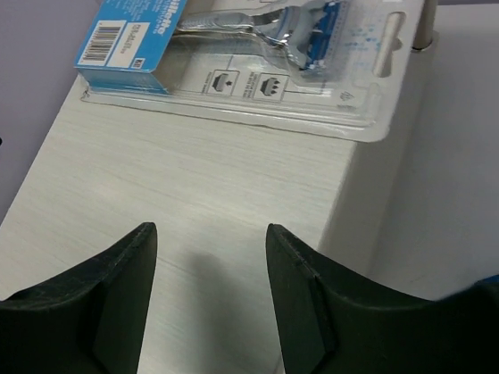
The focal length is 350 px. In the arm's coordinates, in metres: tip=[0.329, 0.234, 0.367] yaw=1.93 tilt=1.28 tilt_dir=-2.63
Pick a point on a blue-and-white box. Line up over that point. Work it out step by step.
Blue-and-white box: at (120, 57)
Going straight down, the gripper lands at: (220, 233)
Offset right in the image ≈ -0.052 m
Offset up in the image ≈ 0.103 m
Image right, in the arm's axes = (cos(yaw), sin(yaw)) = (cos(1.93), sin(1.93)) = (-0.352, 0.936)
Image up, in the arm's axes = (-sin(yaw), cos(yaw)) = (-0.936, -0.352)
Move = offset right × image right + offset up × image up = -0.052 × (-0.352, 0.936) + 0.103 × (-0.936, -0.352) = (-0.078, -0.085) m
Target = tip + move = (0.329, 0.234) + (-0.078, -0.085) = (0.251, 0.149) m
Length of the move = √((-0.078)² + (-0.085)²) = 0.115 m
Lined up to begin with (within 0.02 m)? 0.115 ≥ 0.02, so no
